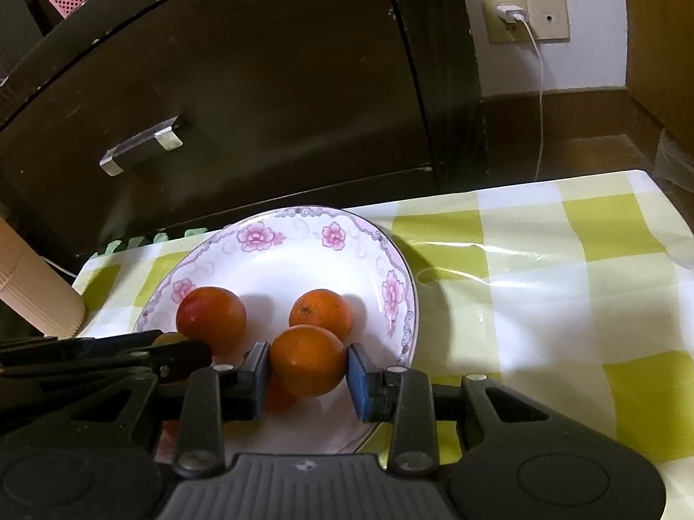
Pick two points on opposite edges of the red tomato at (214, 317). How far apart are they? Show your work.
True span ≈ 4.0 cm
Edge pixels: (184, 298), (241, 335)
Apparent span = √((241 - 184)² + (335 - 298)²) = 68 px
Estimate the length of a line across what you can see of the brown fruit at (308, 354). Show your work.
True span ≈ 2.7 cm
Edge pixels: (304, 396), (311, 325)
Apparent span = √((311 - 304)² + (396 - 325)²) = 71 px
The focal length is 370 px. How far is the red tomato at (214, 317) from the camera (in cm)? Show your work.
Depth = focal length × true span / apparent span = 370 × 4.0 / 68 = 21.8 cm
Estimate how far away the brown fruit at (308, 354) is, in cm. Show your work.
Depth = focal length × true span / apparent span = 370 × 2.7 / 71 = 14.1 cm
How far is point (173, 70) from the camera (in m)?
0.24
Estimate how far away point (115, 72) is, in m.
0.24
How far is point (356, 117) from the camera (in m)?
0.26
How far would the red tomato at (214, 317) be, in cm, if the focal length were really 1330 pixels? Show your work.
Depth = focal length × true span / apparent span = 1330 × 4.0 / 68 = 78.2 cm
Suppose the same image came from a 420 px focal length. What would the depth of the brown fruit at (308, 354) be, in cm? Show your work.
Depth = focal length × true span / apparent span = 420 × 2.7 / 71 = 16.0 cm
